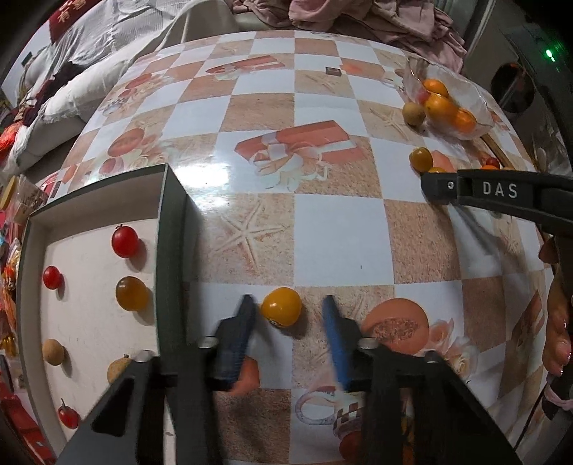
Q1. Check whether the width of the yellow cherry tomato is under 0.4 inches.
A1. no

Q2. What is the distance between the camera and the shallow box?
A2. around 4.6 inches

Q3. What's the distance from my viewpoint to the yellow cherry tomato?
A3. around 4.3 inches

